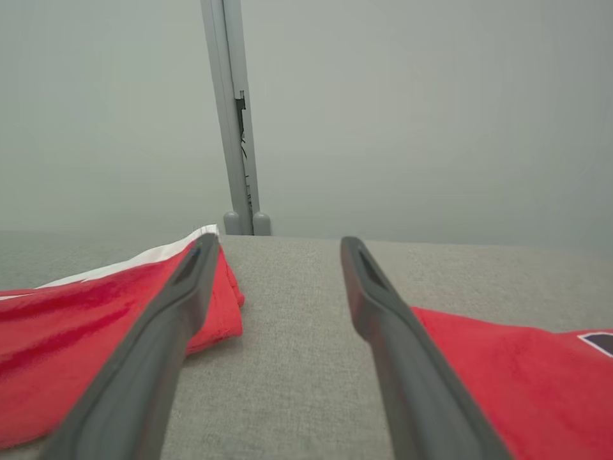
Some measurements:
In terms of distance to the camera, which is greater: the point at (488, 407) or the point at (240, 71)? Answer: The point at (240, 71)
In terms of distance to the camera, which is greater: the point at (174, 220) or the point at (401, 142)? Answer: The point at (174, 220)
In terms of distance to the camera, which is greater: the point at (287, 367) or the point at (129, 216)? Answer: The point at (129, 216)
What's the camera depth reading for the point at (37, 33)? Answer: Around 561 mm
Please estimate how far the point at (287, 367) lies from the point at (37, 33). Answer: Around 785 mm
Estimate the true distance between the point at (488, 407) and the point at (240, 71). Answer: Around 602 mm
